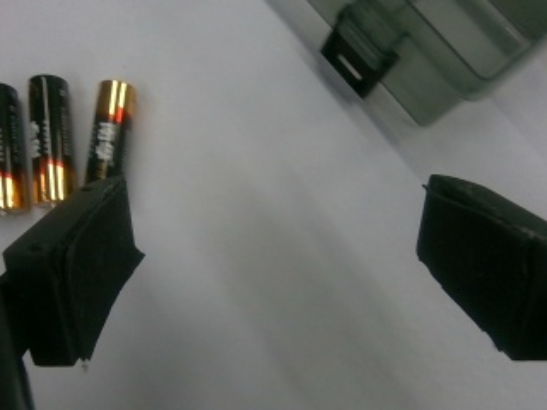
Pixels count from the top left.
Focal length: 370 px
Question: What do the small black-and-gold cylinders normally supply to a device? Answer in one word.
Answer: Power

Question: What's the camera's distance to the batteries at (48, 146) (m)?
Answer: about 0.128 meters

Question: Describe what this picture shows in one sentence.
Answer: Two dark gripper fingers reach over a pale surface with three black-and-gold batteries on the left and part of a grey-green plastic container with a black latch at the top right.

Question: camera to the spot at pixel (294, 328) distance pls
Answer in m.
Answer: about 0.138 meters

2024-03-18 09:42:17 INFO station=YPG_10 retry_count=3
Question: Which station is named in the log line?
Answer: YPG_10

